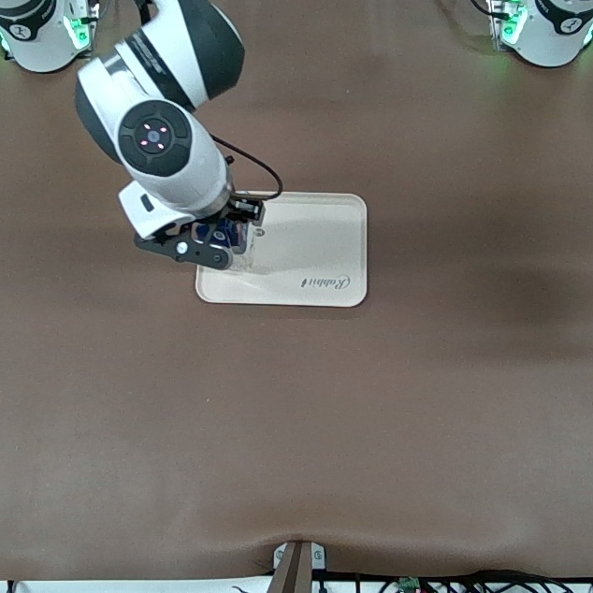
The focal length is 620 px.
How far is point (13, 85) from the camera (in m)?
1.28
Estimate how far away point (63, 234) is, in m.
1.16
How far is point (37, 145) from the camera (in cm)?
122.3
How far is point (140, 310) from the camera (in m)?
1.11
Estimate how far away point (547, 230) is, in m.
1.14
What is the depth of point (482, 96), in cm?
124.7
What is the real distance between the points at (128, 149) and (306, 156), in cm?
68.2
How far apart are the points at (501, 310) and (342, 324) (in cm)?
28.1
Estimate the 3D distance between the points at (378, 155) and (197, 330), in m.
0.48
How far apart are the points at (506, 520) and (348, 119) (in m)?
0.77
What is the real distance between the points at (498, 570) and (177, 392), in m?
0.58
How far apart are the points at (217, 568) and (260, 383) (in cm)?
28.9
